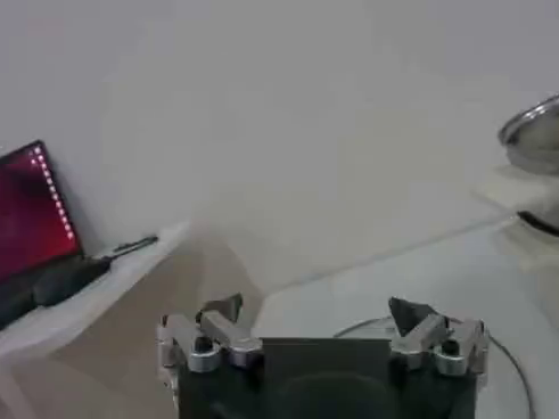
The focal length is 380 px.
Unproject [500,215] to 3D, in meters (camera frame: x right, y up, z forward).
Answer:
(0.397, -0.011, 0.651)

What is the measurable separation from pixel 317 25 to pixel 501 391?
57.1 cm

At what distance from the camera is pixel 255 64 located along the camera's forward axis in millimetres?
656

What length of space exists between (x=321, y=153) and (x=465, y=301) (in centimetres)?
34.1

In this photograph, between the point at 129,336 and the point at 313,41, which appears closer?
the point at 313,41

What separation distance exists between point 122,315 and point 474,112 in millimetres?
851

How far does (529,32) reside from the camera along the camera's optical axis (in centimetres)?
55.3

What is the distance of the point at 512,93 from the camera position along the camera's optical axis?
587mm

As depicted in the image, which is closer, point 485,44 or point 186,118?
point 485,44

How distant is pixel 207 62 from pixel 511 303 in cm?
60.6

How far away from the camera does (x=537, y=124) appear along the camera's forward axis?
0.397m

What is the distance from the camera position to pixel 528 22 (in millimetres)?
549

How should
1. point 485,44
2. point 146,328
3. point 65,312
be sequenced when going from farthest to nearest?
point 146,328
point 485,44
point 65,312

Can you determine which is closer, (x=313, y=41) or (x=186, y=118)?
(x=313, y=41)

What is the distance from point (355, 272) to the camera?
2.340 ft

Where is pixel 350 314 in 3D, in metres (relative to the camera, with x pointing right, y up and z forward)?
(0.114, -0.168, 0.594)

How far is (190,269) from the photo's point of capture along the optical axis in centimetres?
81.7

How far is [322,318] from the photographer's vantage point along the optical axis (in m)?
0.619

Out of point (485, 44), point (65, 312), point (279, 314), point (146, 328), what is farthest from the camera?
point (146, 328)

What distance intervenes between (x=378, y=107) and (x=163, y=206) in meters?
0.463

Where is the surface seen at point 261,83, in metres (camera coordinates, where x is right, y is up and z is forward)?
(-0.031, 0.222, 0.664)

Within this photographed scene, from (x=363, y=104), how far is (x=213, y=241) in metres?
0.402

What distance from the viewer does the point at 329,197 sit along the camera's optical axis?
706 mm
